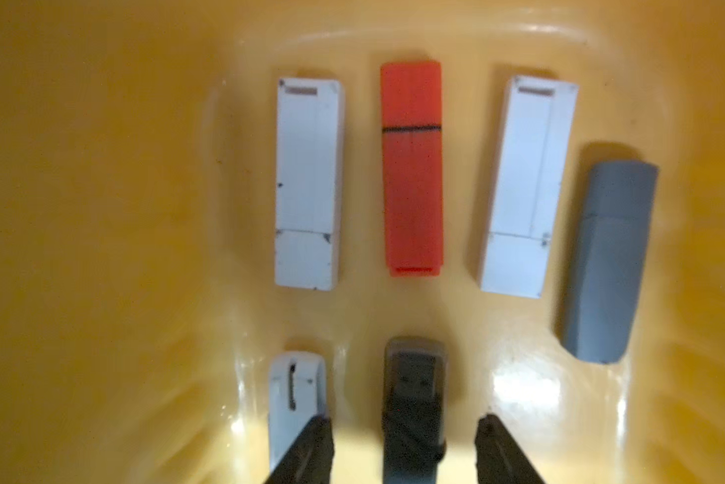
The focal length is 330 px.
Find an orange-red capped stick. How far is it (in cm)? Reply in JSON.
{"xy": [413, 170], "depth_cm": 9.3}
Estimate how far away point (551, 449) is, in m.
0.109
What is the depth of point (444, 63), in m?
0.095
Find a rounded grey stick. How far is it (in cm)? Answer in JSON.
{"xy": [608, 263], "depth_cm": 9.6}
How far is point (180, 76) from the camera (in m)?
0.089
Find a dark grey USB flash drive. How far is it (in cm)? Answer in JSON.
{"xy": [413, 421], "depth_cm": 10.0}
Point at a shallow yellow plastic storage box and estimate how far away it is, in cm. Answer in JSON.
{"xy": [102, 200], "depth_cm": 7.7}
